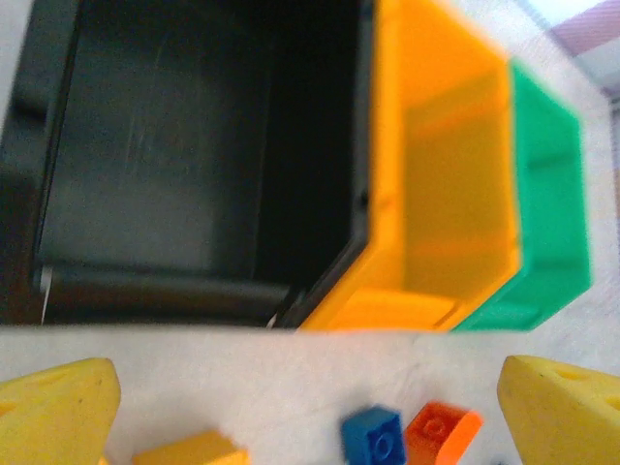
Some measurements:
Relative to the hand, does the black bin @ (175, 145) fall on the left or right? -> Left.
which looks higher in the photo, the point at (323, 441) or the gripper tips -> The gripper tips.
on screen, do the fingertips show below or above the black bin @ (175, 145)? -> Below.
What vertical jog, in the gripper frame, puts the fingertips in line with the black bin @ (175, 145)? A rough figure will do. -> Up 3 centimetres.
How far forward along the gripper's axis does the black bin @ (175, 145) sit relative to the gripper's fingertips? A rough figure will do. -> 12 centimetres.
